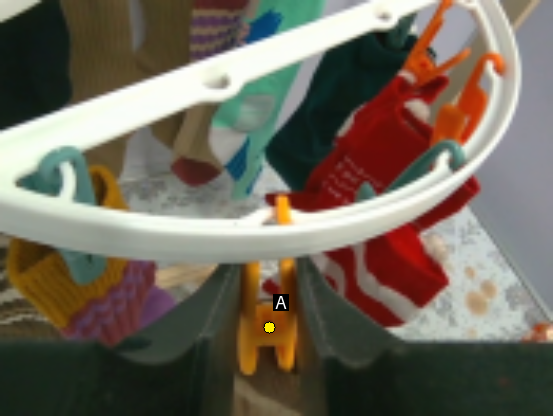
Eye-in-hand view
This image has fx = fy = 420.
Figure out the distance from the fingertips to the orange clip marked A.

2.4 centimeters

